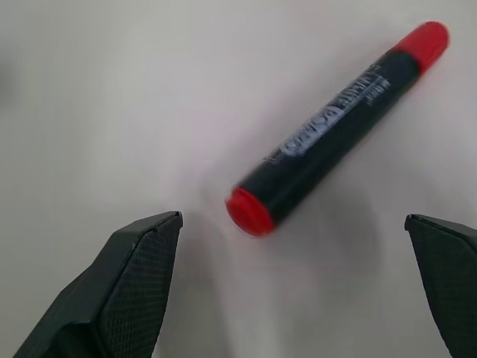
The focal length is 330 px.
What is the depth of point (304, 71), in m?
0.135
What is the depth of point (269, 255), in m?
0.105
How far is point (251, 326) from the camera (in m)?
0.099
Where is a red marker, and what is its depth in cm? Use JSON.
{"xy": [261, 201], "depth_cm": 10.2}
